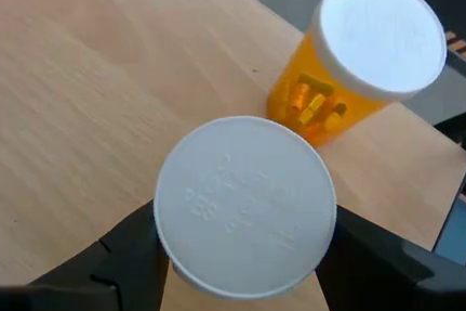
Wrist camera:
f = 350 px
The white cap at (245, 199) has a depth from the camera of 8.6 centimetres.
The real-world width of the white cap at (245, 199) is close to 4.4 centimetres.
